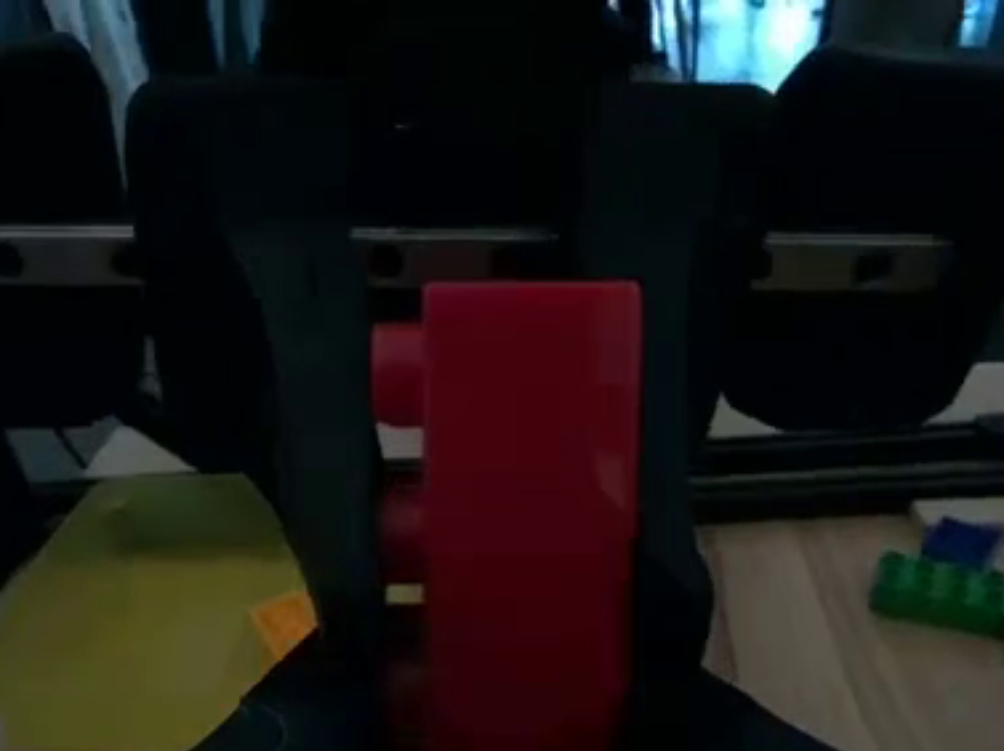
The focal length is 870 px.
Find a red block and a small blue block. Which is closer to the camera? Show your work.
Red block: at (533, 344), depth: about 7.4 cm
Small blue block: at (960, 544), depth: about 49.3 cm
Compare the depths: 7.4 < 49.3
Answer: red block
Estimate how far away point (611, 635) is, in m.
0.08
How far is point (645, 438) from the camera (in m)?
0.09
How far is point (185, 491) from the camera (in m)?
0.59
